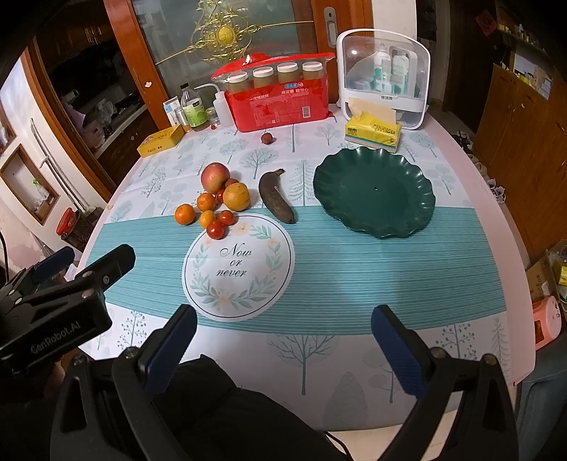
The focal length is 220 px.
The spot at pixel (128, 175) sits 25.1 inches from the camera.
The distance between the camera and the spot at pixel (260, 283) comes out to 13.0 inches.
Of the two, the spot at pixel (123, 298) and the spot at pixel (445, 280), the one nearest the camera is the spot at pixel (445, 280).
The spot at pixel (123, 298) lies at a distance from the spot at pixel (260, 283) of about 12.0 inches.
